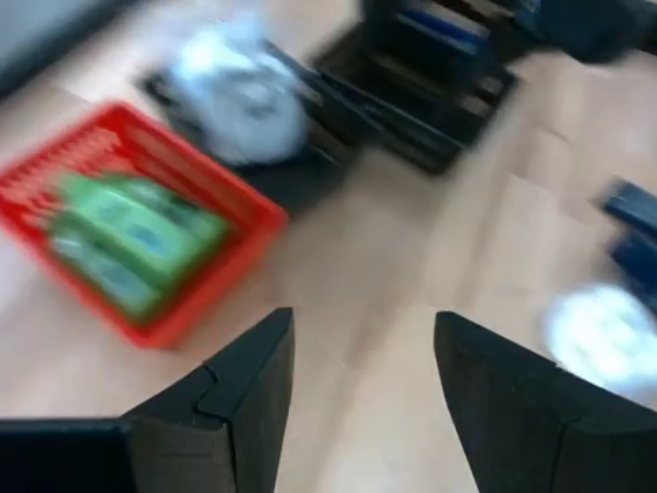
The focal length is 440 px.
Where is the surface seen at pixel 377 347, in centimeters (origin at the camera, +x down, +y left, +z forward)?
(6.7, -3.2, 29.4)

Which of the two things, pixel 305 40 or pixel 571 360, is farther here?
pixel 305 40

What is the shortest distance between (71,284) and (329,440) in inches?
6.66

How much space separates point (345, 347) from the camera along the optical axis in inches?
11.49

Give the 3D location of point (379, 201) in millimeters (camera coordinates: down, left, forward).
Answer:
(-36, -41, 358)

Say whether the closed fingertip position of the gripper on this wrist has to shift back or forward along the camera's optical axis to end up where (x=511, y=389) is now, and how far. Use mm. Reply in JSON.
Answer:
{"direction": "back", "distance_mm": 39}

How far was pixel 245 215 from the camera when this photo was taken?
291 mm

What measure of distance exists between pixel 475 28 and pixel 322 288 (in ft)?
1.124

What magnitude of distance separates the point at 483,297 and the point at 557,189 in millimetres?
140

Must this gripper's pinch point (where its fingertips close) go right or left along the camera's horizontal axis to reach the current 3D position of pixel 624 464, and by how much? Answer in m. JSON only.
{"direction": "right", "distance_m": 0.023}

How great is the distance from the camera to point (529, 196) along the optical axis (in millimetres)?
381

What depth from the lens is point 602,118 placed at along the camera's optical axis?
447 millimetres

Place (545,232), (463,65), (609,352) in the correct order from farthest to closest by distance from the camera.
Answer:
(463,65) → (545,232) → (609,352)

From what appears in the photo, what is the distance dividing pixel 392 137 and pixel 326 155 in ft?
0.184

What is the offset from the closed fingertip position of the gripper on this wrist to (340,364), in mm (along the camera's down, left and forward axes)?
(56, 2, 176)

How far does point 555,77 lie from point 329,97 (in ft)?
0.923

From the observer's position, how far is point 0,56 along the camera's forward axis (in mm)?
378

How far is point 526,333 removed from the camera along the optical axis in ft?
1.025

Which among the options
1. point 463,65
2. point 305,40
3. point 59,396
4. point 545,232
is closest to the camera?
point 59,396

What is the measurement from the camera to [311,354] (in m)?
0.287

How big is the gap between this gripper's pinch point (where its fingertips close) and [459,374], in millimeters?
27

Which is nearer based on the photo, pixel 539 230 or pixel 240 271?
pixel 240 271

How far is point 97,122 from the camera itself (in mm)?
298

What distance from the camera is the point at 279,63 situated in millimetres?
342

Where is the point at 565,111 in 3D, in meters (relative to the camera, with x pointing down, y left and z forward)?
(-0.136, -0.239, 0.445)

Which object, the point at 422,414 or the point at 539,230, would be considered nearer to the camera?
the point at 422,414

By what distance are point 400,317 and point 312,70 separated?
0.678 feet
